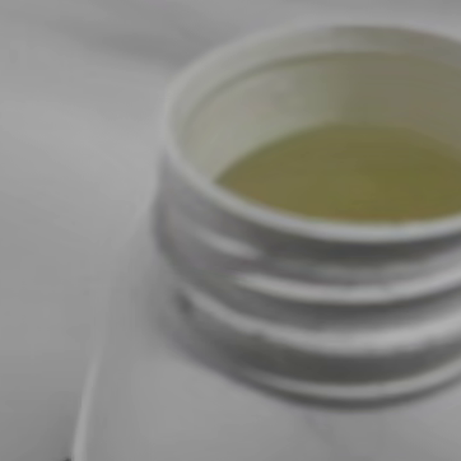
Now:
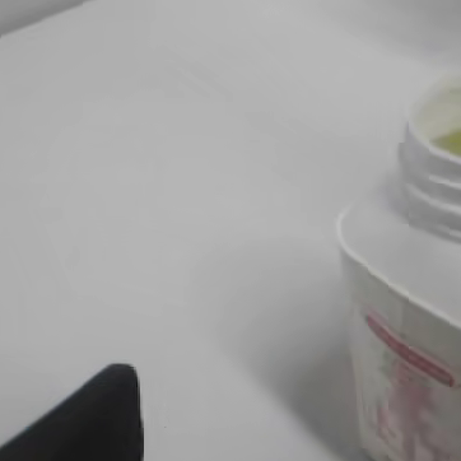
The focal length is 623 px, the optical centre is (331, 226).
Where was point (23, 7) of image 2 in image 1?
out of view
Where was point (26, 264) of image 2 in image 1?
out of view
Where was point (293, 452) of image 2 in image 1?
out of view
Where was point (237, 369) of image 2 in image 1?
out of view
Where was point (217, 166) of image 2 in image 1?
out of view
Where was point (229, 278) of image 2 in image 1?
out of view
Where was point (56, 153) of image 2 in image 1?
out of view
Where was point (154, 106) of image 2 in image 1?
out of view
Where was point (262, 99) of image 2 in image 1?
out of view
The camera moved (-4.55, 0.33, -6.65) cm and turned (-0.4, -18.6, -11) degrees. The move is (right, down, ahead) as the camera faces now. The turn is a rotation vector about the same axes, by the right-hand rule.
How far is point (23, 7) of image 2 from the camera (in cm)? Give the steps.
Same point in image 1: out of view, so can't triangulate
Depth ≈ 41.8 cm
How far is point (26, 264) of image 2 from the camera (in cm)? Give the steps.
Same point in image 1: out of view, so can't triangulate
Depth ≈ 25.8 cm
